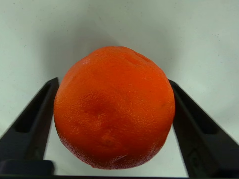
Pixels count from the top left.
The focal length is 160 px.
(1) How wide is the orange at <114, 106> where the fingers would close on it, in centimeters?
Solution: 5.8 cm, roughly.
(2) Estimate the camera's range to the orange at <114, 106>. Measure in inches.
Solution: Roughly 2.6 in.
